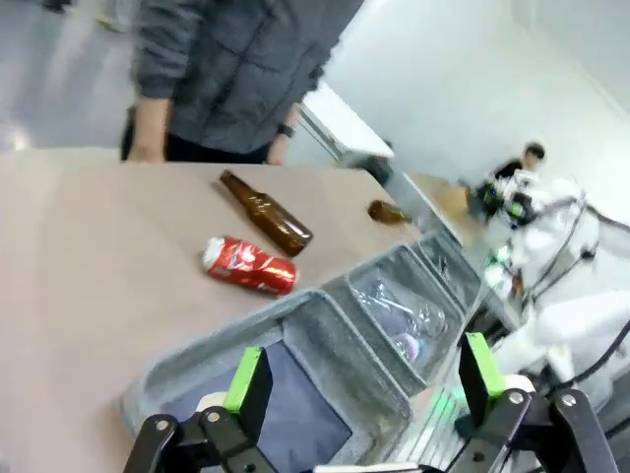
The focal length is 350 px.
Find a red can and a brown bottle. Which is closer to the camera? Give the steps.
Red can: pixel (232, 260), depth ~ 45.5 cm
Brown bottle: pixel (287, 232), depth ~ 57.7 cm
Depths: 45.5 < 57.7
Closer to the camera: red can
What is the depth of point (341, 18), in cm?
60.9
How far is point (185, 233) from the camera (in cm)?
48.0
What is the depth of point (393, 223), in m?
1.024
